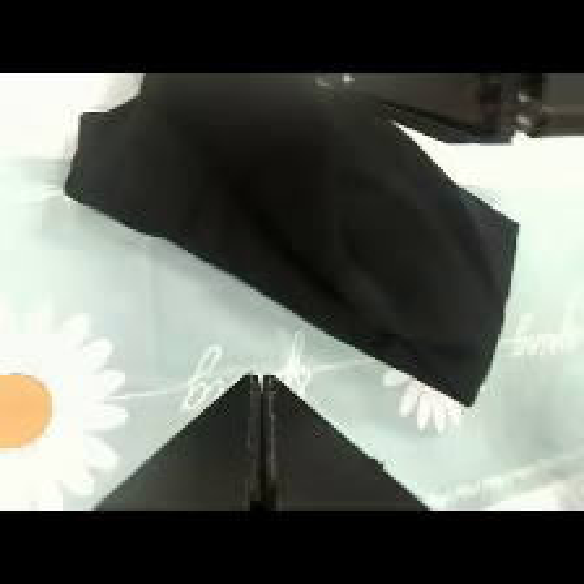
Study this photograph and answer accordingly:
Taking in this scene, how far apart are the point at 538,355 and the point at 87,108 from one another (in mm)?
433

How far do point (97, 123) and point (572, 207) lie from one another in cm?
46.8

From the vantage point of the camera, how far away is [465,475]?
50.1 cm

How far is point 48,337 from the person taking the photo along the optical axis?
33.6 centimetres

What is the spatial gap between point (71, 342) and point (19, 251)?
0.183 feet

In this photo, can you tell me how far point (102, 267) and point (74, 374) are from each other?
6.2 centimetres

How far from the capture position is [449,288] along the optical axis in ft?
1.53

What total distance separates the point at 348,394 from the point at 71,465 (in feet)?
0.64

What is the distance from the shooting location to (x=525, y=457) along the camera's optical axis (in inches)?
21.40

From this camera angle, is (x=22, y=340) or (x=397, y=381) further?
(x=397, y=381)

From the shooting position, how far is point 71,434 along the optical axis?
13.34 inches

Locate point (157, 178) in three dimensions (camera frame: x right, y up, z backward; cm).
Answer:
(-6.6, 7.1, -36.2)

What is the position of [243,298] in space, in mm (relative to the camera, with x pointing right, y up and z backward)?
(-18, 2, -404)

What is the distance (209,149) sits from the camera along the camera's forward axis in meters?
0.38

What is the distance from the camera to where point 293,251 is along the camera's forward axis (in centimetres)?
40.8

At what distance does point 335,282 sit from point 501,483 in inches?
9.69

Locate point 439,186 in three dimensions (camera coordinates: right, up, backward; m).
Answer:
(0.126, 0.087, -0.471)

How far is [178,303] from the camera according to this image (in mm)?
379

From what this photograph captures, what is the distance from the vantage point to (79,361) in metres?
0.34
